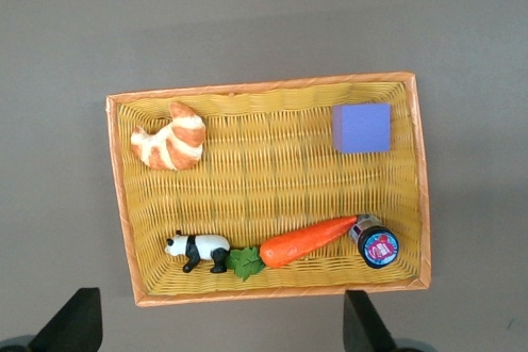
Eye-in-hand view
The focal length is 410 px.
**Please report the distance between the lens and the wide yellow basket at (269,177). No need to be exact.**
I'd say 59 centimetres.

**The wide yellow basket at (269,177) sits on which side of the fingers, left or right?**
I'm going with right.

